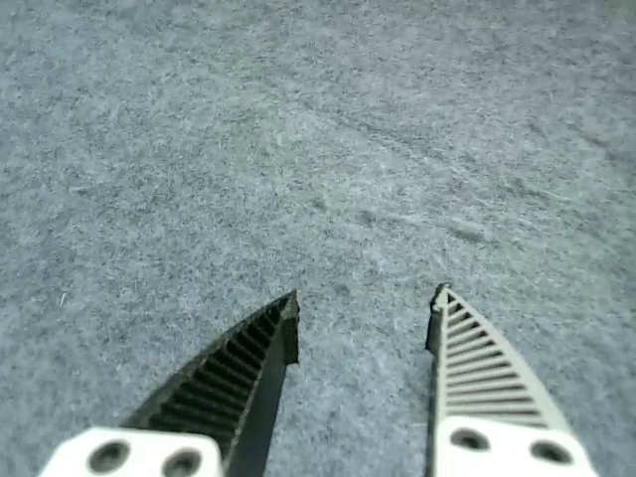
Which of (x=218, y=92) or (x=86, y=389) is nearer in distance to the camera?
(x=86, y=389)

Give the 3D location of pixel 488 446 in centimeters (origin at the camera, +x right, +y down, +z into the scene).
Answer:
(2.8, 3.4, 7.3)

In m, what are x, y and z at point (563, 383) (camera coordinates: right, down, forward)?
(0.087, 0.051, 0.159)

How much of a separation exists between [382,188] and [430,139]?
0.117 ft

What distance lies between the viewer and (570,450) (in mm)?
73

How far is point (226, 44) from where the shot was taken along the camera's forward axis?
25.5 cm

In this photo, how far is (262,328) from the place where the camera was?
0.385ft

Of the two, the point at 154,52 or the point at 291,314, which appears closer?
the point at 291,314

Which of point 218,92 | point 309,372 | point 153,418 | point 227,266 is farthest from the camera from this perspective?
point 218,92

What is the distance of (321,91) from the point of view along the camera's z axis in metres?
0.232

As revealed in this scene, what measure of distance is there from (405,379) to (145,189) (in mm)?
145

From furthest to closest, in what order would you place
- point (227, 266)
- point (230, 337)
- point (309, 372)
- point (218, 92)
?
point (218, 92) > point (227, 266) > point (309, 372) > point (230, 337)

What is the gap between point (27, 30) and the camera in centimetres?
27.7

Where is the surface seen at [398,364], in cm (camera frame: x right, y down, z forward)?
(3.0, 4.7, 16.6)

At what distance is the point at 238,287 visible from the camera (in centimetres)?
18.6

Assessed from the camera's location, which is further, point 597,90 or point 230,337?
point 597,90

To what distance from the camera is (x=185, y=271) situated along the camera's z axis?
0.628 feet

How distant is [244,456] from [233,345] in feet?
0.090

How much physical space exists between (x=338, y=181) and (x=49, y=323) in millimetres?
136

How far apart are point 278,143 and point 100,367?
0.124m

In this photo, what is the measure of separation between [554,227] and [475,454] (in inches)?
5.57

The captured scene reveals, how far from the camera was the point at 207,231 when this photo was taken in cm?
20.0

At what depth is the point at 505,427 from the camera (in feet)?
0.250
